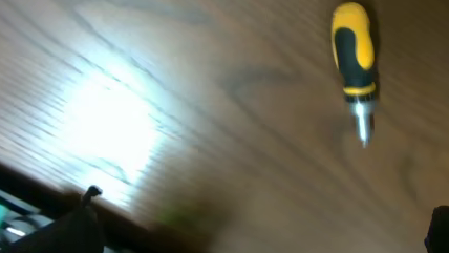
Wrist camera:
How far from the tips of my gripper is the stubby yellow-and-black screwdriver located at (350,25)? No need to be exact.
19 centimeters.
